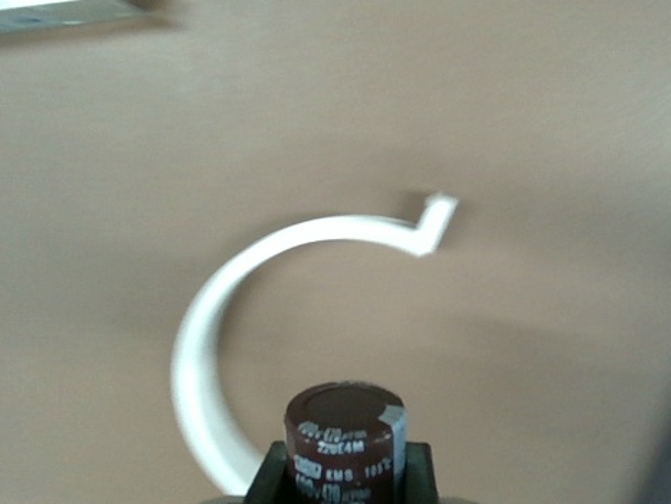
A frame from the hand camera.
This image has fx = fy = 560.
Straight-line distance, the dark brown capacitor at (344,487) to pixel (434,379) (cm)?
15.9

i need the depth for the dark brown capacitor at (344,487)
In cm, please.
12.4

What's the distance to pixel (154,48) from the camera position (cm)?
25.8

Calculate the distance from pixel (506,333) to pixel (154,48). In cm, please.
20.8

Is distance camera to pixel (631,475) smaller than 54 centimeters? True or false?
true

